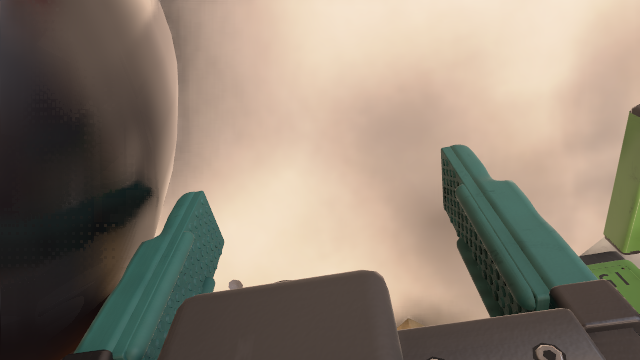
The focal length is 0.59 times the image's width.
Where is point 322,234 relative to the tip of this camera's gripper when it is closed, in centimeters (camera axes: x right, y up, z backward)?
(0.0, -4.2, -18.7)

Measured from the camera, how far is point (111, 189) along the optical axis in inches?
4.93

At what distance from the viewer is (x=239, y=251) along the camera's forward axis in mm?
353

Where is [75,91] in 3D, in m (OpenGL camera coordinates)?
(-0.069, 0.025, -0.108)

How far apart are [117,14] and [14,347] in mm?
112

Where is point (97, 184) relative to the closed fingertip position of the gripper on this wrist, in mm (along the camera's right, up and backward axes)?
(-71, 6, 39)

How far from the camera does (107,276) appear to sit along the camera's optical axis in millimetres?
141

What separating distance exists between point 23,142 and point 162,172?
0.062 metres

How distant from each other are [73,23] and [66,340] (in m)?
0.116

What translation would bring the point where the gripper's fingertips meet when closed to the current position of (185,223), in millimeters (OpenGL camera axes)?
(-50, -8, 22)

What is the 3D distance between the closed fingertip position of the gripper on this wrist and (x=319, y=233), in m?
0.191

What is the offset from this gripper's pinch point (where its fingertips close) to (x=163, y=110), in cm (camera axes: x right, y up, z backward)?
(-6.8, 3.7, -0.3)

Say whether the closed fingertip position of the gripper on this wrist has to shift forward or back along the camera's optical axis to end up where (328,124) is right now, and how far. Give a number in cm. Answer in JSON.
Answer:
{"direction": "forward", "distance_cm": 13.4}

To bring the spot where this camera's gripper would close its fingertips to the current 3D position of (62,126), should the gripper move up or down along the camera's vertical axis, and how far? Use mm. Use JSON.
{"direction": "up", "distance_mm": 22}

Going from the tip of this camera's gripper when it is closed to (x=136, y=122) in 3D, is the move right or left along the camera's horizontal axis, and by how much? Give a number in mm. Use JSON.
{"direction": "left", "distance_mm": 63}

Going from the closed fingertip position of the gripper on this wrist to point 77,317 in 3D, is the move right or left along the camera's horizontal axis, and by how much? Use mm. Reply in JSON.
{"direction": "left", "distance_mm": 91}

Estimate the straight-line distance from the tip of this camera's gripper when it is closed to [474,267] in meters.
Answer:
0.063

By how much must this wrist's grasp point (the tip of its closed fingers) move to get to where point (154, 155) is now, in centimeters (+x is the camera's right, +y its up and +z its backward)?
(-6.3, 1.6, 1.7)

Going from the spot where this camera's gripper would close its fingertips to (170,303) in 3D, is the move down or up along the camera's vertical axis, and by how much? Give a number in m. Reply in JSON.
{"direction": "down", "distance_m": 0.030}

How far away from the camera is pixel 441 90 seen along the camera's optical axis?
280 millimetres
